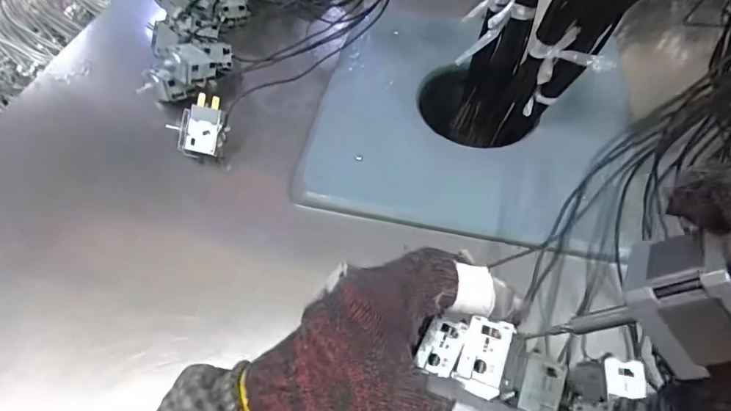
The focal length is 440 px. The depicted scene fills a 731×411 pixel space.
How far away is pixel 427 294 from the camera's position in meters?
0.214

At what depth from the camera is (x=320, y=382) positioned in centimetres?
21.7

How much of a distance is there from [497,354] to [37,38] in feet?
3.045

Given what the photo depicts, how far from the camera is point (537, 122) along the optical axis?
445 millimetres

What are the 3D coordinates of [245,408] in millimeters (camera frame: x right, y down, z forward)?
(-61, 104, 225)

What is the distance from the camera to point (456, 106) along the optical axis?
0.538 meters

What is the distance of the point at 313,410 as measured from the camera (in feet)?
0.710

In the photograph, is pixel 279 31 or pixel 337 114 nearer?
pixel 337 114

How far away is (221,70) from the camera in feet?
1.579

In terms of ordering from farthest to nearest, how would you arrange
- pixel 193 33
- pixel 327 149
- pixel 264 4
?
1. pixel 264 4
2. pixel 193 33
3. pixel 327 149

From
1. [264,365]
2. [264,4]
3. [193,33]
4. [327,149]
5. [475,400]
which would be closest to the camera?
[475,400]

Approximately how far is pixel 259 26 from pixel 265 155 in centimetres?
25.3

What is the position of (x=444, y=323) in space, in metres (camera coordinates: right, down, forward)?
(0.044, 0.065, 0.244)

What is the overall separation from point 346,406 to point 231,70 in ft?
1.336

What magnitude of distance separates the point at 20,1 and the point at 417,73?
2.295ft

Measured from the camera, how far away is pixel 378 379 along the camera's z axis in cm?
21.6

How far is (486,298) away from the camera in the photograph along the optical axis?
0.720 feet

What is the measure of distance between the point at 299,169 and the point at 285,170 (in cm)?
1.4

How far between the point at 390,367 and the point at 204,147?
294 millimetres

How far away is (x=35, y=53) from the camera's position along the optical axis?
2.561ft

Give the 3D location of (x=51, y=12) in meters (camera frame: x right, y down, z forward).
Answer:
(-0.562, -0.346, 0.784)

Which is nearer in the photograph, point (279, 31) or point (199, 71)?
point (199, 71)

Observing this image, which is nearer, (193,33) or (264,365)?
(264,365)
